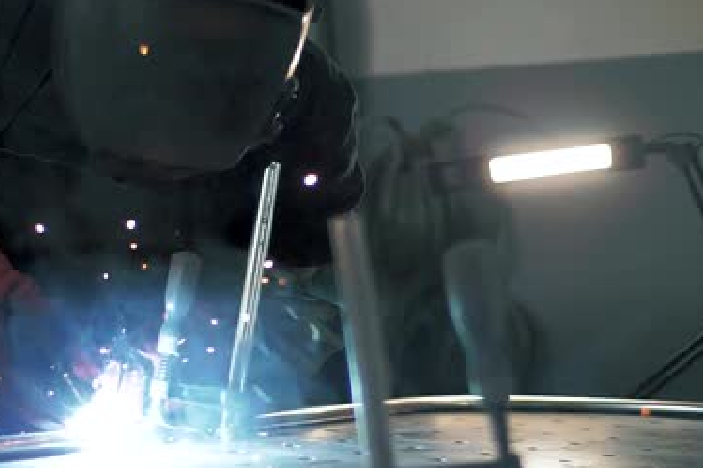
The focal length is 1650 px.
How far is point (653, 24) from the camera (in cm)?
323.0
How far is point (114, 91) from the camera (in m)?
1.438
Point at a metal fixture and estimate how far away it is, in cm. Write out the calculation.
Pixel: (251, 301)
Opposite edges: (228, 434), (274, 162)
Span in the image = √((274 - 228)² + (434 - 162)²) = 276 px
Physical span ≈ 27.0 cm
Depth = focal length × physical span / span in the image = 1650 × 27.0 / 276 = 161.4 cm
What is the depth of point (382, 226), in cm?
325.0
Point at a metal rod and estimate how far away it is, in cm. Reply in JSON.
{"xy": [363, 338], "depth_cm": 119.3}
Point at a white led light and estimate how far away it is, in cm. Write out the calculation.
Pixel: (549, 164)
Opposite edges: (492, 170), (611, 155)
Span in the image = √((611 - 492)² + (170 - 155)²) = 120 px
Physical span ≈ 19.5 cm
Depth = focal length × physical span / span in the image = 1650 × 19.5 / 120 = 268.1 cm
